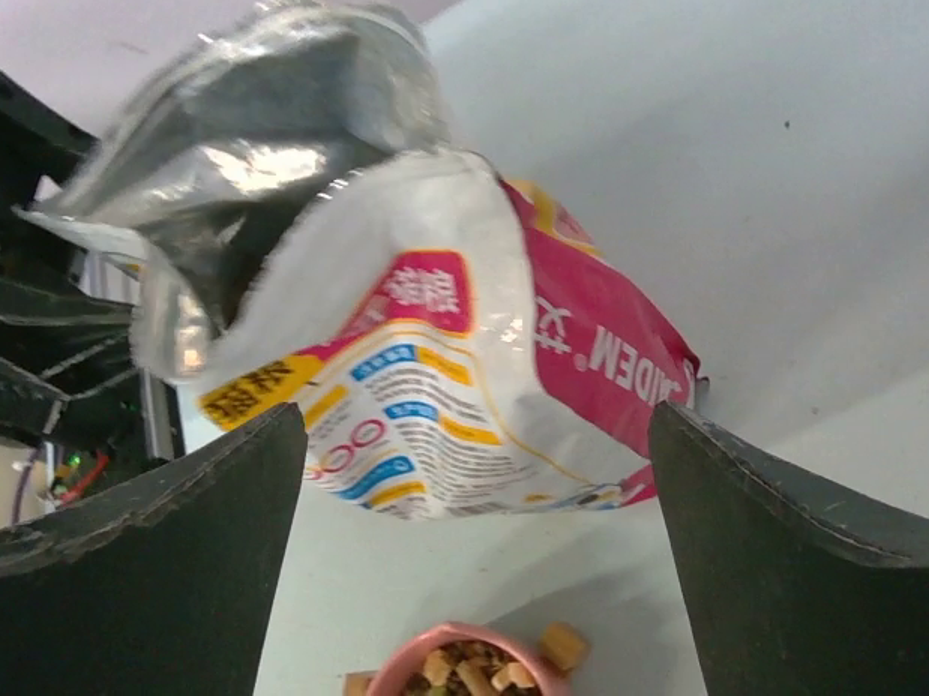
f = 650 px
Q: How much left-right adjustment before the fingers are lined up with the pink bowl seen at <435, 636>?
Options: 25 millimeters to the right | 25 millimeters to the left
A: 25 millimeters to the left
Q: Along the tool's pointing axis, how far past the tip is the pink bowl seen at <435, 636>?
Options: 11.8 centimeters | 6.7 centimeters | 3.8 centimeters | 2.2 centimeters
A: 2.2 centimeters
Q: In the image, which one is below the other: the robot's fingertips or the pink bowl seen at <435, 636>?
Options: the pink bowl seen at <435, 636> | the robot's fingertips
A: the pink bowl seen at <435, 636>
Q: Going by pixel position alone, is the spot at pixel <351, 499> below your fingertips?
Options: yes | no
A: yes
